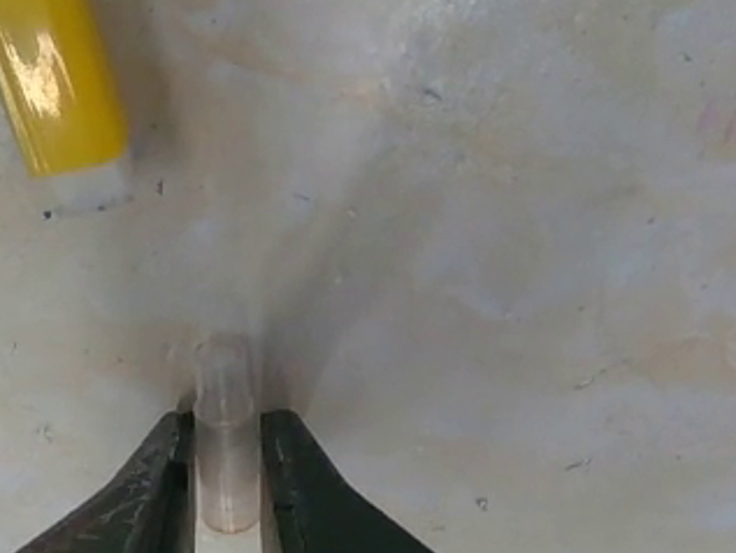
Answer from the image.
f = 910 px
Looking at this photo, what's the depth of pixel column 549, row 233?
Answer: About 13.8 cm
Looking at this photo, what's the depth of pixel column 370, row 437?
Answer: About 15.4 cm
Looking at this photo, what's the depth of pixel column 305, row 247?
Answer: About 13.4 cm
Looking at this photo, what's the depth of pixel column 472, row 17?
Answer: About 12.0 cm
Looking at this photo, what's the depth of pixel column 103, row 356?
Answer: About 13.8 cm
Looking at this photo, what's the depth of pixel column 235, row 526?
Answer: About 15.7 cm
